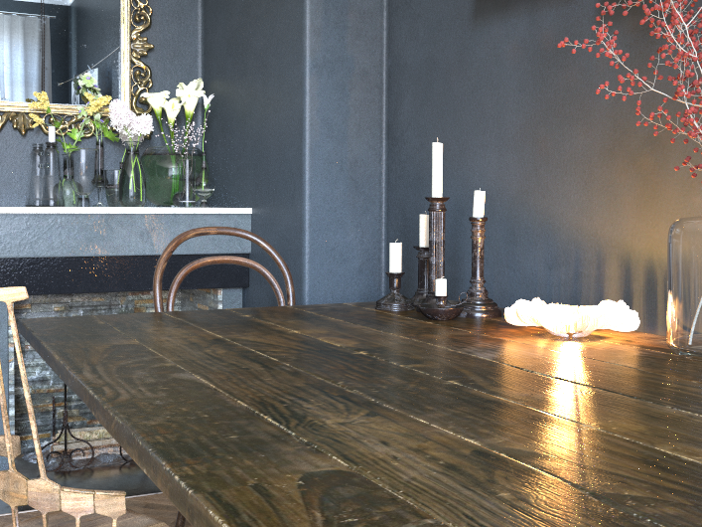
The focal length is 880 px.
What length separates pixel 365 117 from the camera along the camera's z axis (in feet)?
9.68

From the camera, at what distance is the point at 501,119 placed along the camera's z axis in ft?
7.91

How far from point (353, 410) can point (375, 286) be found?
1918mm

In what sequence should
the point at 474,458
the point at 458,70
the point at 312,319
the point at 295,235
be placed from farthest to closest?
1. the point at 295,235
2. the point at 458,70
3. the point at 312,319
4. the point at 474,458

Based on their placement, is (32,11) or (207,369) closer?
(207,369)

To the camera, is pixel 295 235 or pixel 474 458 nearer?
pixel 474 458

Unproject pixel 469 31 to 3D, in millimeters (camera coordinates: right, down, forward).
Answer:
(342, -671, 2537)

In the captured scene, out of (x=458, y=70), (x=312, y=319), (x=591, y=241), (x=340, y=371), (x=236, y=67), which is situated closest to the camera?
(x=340, y=371)

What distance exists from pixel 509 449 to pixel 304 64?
2.12 metres

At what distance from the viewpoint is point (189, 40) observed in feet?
12.4

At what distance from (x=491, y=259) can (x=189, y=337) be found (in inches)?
42.1

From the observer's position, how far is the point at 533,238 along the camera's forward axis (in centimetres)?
231

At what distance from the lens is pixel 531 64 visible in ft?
7.52

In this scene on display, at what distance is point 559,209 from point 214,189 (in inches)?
72.7

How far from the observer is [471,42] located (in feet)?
8.30

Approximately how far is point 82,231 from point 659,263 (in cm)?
195

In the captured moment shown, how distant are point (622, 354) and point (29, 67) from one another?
2772mm

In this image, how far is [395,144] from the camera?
2.93 meters

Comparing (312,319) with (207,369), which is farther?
(312,319)

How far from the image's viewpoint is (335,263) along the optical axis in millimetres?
2932

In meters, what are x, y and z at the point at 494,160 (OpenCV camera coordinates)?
(0.40, -0.29, 2.45)

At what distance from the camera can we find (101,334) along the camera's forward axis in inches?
67.4

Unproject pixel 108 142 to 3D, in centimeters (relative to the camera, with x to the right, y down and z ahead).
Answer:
(-101, -50, 364)
